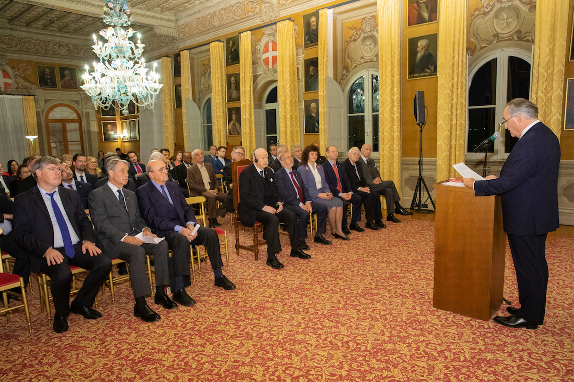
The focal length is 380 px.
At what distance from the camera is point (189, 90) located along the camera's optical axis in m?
12.3

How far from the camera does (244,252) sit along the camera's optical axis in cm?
546

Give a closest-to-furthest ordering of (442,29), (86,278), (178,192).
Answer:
(86,278), (178,192), (442,29)

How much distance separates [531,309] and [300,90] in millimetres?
7650

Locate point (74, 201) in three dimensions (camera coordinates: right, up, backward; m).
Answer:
(-2.01, -0.10, -3.60)

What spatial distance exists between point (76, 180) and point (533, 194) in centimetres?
529

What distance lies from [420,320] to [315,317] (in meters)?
0.90

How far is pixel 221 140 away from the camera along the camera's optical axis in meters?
11.6

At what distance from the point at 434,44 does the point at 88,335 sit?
7.38 metres

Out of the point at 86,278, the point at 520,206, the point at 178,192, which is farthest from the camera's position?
the point at 178,192

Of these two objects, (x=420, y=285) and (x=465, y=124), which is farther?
(x=465, y=124)

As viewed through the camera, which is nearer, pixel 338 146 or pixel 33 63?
pixel 338 146

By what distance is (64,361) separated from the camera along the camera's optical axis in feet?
9.16

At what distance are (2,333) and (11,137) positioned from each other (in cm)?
1299

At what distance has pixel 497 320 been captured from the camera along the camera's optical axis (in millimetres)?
3131

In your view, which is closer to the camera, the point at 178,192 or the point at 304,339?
the point at 304,339

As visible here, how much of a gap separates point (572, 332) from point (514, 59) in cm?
564

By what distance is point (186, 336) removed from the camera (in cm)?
311

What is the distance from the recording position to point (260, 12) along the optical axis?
33.1ft

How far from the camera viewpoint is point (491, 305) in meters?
3.21

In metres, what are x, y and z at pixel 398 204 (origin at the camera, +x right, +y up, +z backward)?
(2.14, -0.26, -7.35)

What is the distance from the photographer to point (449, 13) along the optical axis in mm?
6996

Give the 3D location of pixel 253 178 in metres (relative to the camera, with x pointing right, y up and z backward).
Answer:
(-0.45, 0.17, -5.06)
